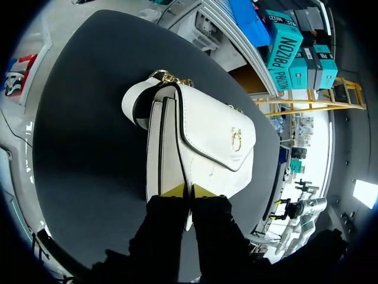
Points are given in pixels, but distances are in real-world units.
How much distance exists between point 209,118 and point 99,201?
0.153m

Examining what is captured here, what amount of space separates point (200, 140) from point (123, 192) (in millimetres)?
110

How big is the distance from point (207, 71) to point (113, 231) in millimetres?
304

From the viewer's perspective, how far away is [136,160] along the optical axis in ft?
0.446

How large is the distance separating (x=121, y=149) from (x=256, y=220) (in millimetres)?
866

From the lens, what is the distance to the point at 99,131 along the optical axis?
106 mm

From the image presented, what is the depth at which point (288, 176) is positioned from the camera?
1734 mm

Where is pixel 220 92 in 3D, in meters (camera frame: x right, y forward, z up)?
(0.064, 0.237, 0.099)

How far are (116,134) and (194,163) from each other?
3.47 inches

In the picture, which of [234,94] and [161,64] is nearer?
[161,64]

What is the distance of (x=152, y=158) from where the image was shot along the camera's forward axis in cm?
11.1

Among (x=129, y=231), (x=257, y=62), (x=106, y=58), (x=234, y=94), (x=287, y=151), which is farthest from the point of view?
(x=287, y=151)

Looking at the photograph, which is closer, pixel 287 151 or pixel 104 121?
pixel 104 121

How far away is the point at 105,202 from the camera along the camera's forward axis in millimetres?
109

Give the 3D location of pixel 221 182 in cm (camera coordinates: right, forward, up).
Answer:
(3.9, 14.0, -5.0)

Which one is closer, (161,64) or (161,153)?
(161,153)

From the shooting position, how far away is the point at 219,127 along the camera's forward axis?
0.124 m

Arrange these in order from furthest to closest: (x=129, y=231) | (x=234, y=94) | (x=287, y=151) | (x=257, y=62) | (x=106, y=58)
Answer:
(x=287, y=151) → (x=257, y=62) → (x=234, y=94) → (x=129, y=231) → (x=106, y=58)

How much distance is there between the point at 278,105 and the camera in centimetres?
357.9

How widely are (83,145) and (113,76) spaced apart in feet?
0.272

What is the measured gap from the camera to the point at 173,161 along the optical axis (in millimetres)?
103

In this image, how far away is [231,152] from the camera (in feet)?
0.463

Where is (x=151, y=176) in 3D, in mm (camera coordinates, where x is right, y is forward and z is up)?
(-36, 113, -34)
